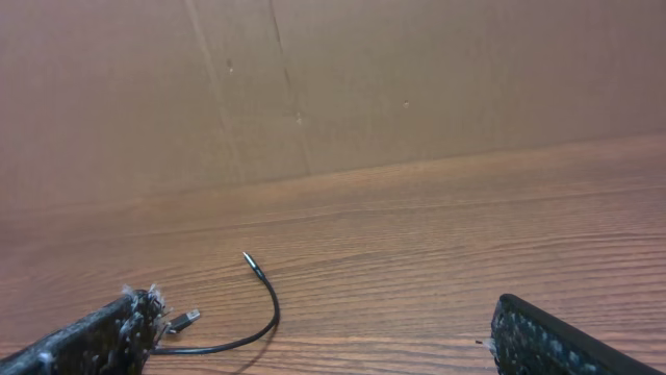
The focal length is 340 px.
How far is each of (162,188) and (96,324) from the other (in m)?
0.725

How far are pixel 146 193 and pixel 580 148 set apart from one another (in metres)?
0.831

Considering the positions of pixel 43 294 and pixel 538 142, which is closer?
pixel 43 294

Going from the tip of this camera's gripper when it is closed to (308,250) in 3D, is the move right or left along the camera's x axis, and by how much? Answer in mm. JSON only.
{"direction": "left", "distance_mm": 28}

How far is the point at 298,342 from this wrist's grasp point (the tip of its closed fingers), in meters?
0.245

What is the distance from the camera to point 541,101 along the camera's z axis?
0.541 meters

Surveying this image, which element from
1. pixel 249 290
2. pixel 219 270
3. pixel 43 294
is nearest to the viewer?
pixel 249 290

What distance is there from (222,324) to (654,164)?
0.585 metres

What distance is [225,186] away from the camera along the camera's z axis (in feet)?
2.273

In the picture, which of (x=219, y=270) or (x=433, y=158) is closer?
(x=219, y=270)

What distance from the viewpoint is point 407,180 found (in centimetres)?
55.4

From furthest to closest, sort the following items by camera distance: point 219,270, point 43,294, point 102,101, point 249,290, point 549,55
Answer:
point 102,101, point 549,55, point 43,294, point 219,270, point 249,290

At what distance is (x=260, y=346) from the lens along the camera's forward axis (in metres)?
0.315

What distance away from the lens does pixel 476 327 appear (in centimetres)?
28.7

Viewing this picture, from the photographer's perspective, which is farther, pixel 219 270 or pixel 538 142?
pixel 538 142

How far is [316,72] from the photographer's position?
57.4cm

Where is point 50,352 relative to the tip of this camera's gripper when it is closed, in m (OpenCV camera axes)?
(-0.050, -0.005, -0.034)

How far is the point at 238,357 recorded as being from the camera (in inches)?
12.19

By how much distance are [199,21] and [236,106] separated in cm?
15.1

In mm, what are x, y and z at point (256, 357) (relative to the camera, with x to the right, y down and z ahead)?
(-67, 156, 306)

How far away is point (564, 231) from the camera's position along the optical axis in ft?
1.210

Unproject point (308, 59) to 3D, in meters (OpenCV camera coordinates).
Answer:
(-0.036, -0.212, 0.567)

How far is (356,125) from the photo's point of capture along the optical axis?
604 mm

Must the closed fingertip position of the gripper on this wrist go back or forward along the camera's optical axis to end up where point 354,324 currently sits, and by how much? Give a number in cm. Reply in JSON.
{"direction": "forward", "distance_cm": 22.2}

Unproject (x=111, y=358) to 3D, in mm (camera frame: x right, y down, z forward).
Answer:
(-47, 38, 73)

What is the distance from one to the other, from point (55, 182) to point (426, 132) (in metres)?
0.820

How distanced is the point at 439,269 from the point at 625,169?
1.047ft
